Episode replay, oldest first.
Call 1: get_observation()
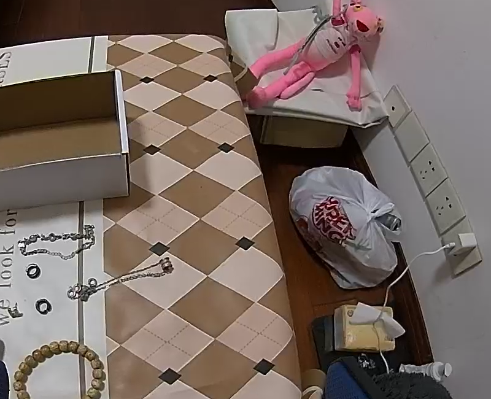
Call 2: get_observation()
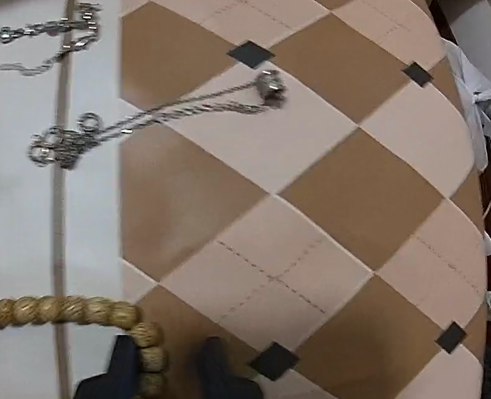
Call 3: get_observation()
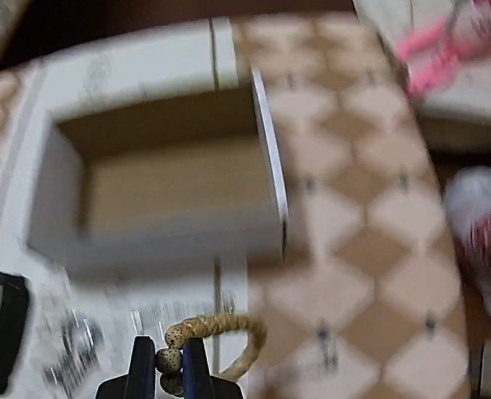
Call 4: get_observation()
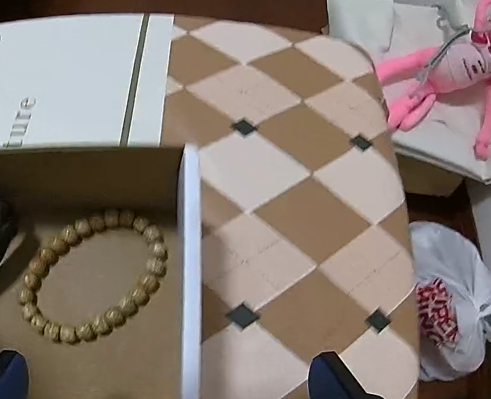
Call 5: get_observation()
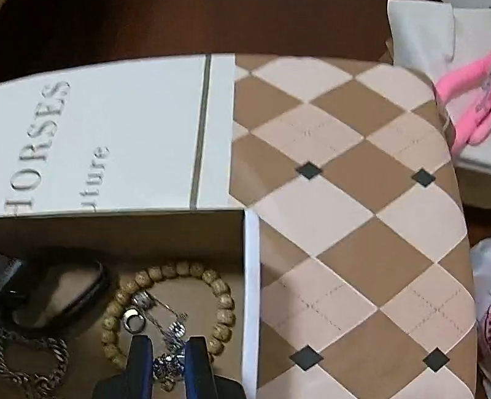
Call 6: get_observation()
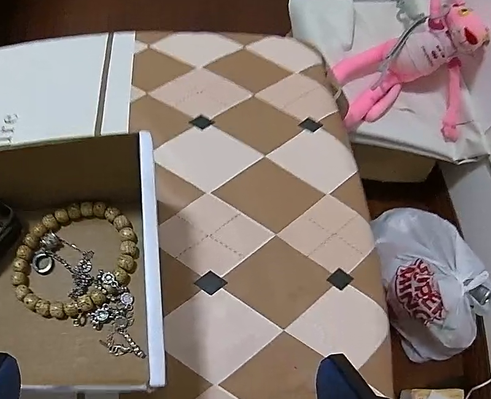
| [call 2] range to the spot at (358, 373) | 13.2 cm |
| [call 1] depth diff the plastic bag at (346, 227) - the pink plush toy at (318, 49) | -15.8 cm |
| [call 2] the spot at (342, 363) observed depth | 13.1 cm |
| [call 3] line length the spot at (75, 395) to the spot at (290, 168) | 25.5 cm |
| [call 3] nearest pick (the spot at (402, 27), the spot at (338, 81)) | the spot at (338, 81) |
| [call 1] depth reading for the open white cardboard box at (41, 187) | 31.8 cm |
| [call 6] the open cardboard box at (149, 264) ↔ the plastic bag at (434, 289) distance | 52.2 cm |
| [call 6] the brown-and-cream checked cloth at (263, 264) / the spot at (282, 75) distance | 17.0 cm |
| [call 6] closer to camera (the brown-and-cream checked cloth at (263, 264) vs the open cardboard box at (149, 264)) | the open cardboard box |
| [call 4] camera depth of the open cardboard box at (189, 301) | 12.5 cm |
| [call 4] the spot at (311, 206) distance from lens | 23.1 cm |
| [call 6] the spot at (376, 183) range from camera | 81.7 cm |
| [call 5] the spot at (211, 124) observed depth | 27.5 cm |
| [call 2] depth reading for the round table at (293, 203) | 13.9 cm |
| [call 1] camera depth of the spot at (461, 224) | 68.4 cm |
